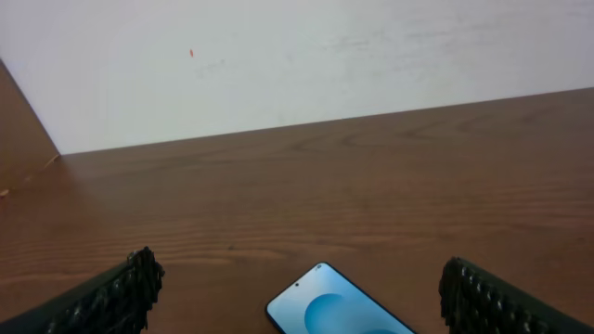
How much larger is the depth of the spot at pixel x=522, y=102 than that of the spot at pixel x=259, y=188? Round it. 13 centimeters
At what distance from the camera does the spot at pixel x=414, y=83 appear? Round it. 58 centimeters
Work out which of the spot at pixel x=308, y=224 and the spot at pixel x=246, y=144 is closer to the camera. The spot at pixel x=308, y=224
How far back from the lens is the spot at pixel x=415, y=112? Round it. 59 centimeters
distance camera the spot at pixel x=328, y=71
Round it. 57 centimeters
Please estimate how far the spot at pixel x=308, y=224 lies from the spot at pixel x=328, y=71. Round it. 33 centimeters
